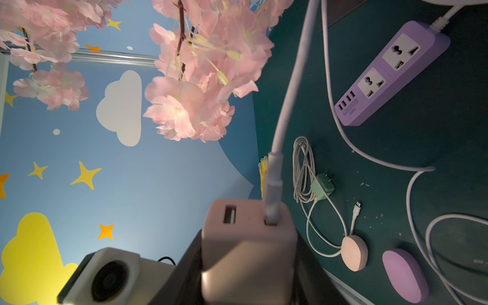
**Question:** If the photo is rotated 180 degrees, on which side of the purple power strip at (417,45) does the pink charger adapter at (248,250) appear, right or left?
**Answer:** right

**Question:** Slicing the image top to bottom at a point between the pink charger adapter and the purple power strip, would the pink charger adapter be in the right or left half?
**Answer:** left

**Question:** If the purple power strip gets picked up only if it is not farther from the camera than the pink charger adapter, does the purple power strip get picked up?
**Answer:** no

**Question:** If a portrait-mode effect kept the foreground crisp and blurred the background, which of the pink charger adapter or the purple power strip would end up sharper?
**Answer:** the pink charger adapter

